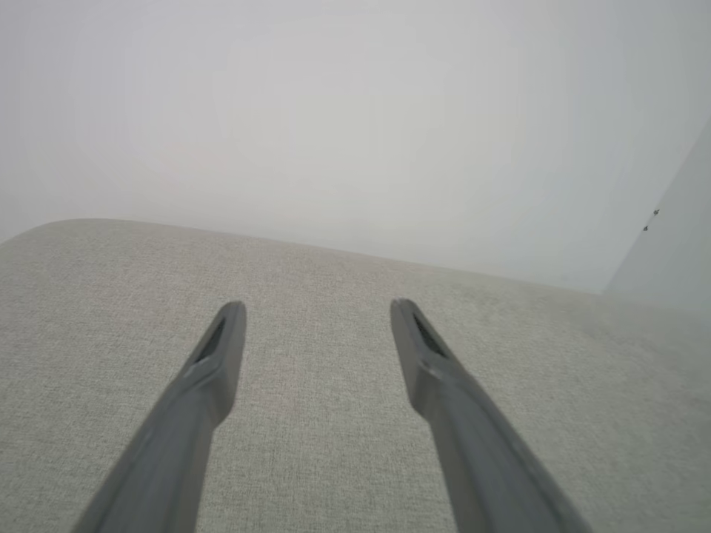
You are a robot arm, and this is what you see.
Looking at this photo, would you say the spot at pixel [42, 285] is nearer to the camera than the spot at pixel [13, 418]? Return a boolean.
false
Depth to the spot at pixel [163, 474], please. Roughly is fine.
about 60 millimeters
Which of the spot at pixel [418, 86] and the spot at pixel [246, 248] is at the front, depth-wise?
the spot at pixel [246, 248]
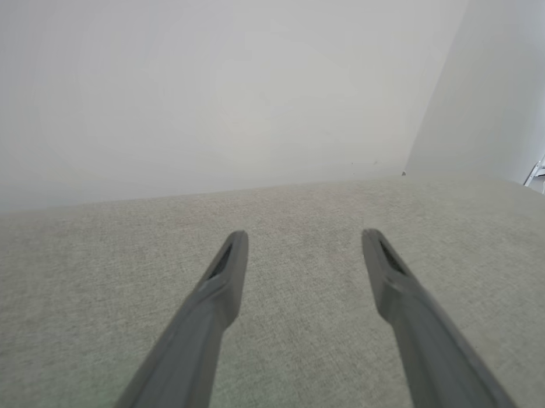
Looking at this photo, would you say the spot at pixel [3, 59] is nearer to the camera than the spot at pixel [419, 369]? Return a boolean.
false
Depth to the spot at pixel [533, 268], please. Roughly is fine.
about 228 millimeters
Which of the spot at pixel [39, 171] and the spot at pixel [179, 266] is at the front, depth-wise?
the spot at pixel [179, 266]
